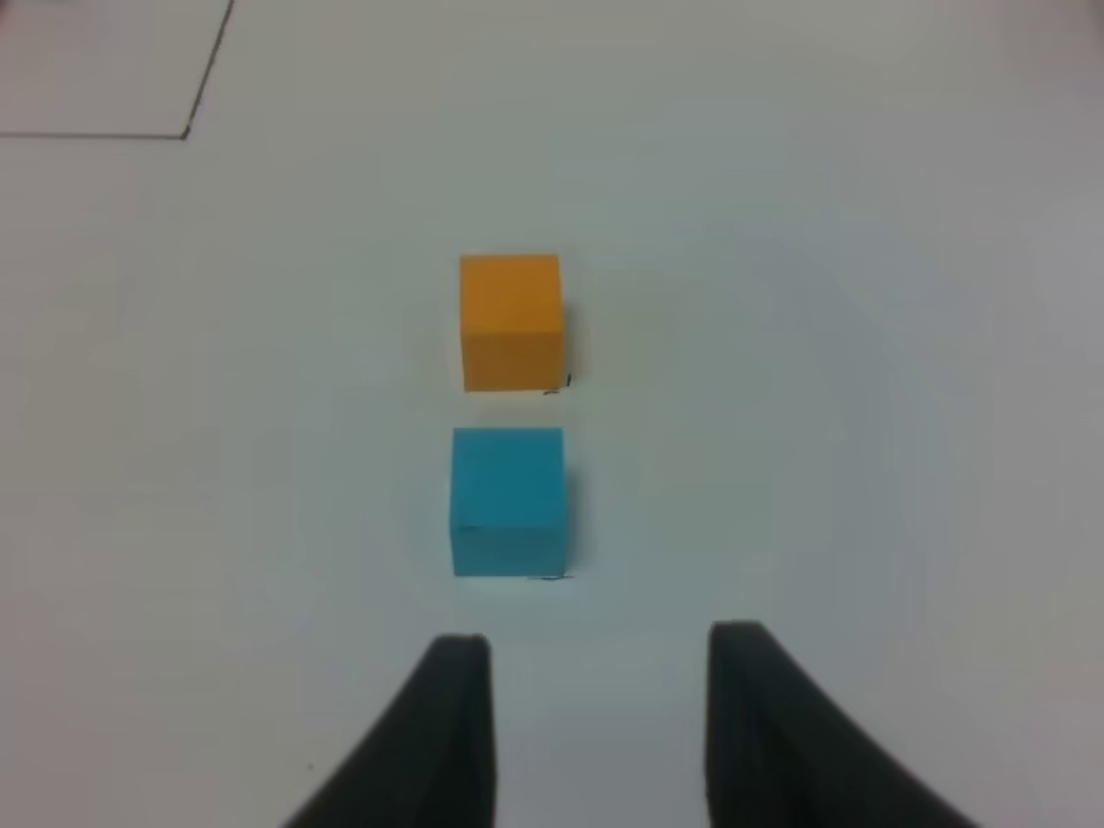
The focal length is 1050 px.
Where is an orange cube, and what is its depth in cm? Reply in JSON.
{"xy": [511, 306], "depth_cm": 41.5}
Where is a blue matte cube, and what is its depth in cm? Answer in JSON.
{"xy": [508, 521], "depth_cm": 36.1}
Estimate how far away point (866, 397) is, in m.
0.446
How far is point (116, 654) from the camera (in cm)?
37.2
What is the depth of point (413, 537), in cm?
40.1
